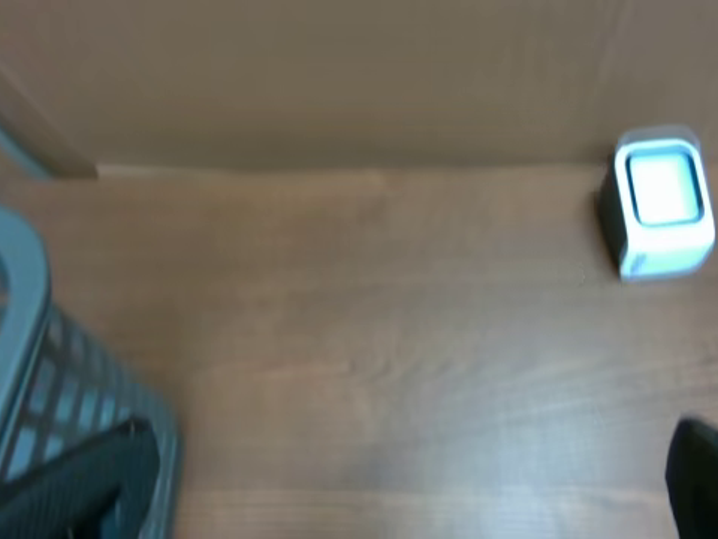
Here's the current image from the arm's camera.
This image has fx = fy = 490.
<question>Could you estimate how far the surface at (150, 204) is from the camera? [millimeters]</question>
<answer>approximately 629mm</answer>
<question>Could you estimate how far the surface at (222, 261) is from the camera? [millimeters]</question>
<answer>approximately 576mm</answer>
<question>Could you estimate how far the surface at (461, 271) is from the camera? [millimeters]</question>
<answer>approximately 528mm</answer>
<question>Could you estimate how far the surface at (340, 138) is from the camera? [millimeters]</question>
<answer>approximately 579mm</answer>
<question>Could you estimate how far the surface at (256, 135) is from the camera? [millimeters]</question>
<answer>approximately 586mm</answer>
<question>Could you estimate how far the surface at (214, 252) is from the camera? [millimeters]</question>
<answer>approximately 584mm</answer>
